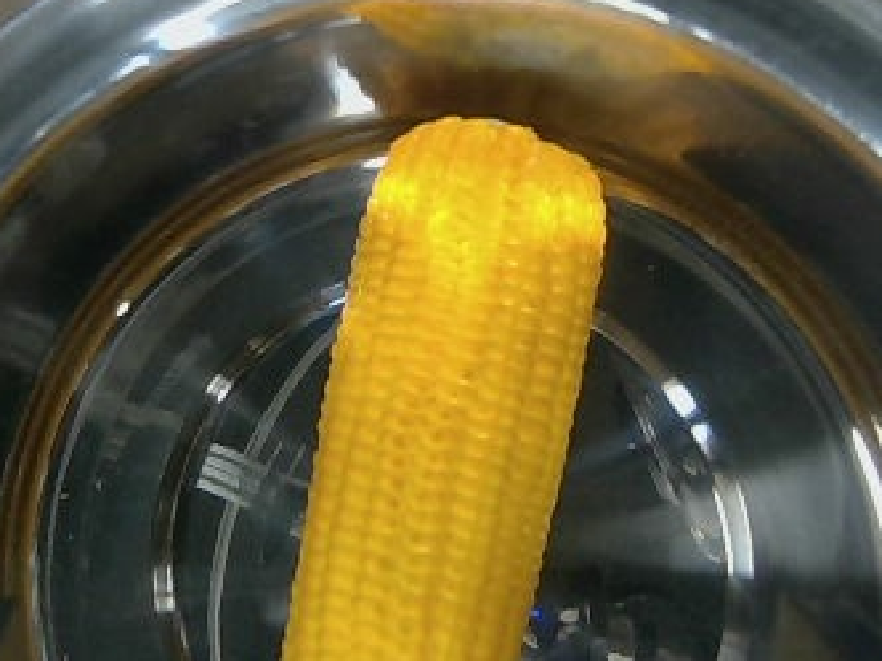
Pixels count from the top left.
How far to the side of the end effector does the corn at (455, 378) lie?
1.9 centimetres to the right.
Is the pot at (35, 388) found on the right side of the jaws from the camera's view?
No.
I'd like the distance from the camera to the pot at (35, 388).
27.1 centimetres.
